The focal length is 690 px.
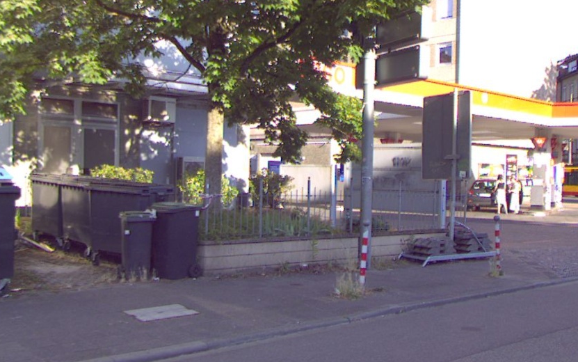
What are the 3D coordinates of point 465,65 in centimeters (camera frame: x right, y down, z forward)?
(1072, -673, 4272)

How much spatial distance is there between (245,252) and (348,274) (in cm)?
163

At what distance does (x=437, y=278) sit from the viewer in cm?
1077

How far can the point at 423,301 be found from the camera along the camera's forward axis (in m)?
8.92

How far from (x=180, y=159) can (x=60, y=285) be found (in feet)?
27.9

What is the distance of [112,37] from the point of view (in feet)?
43.6

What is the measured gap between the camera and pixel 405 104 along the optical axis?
23023 millimetres

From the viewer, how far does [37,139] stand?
49.0 feet

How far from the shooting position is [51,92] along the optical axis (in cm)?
1517

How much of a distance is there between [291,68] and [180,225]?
5.74 m

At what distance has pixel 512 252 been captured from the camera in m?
14.3

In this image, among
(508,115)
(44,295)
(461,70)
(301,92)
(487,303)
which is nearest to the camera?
(44,295)

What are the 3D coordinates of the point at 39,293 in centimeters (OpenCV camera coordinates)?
(-307, 133, 833)

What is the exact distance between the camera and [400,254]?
1282 cm

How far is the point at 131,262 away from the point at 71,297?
141 cm

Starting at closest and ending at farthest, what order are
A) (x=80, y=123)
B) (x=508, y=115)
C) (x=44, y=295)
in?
(x=44, y=295)
(x=80, y=123)
(x=508, y=115)

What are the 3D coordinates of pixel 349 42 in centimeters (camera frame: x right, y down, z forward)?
(94, -210, 1100)

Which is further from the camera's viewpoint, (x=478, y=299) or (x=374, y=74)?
(x=374, y=74)

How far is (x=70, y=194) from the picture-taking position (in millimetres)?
11435

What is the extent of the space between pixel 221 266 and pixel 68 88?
7.29 metres

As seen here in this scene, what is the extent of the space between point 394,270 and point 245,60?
5.12 m

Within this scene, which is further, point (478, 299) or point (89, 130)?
point (89, 130)

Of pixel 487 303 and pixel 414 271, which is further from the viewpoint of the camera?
pixel 414 271
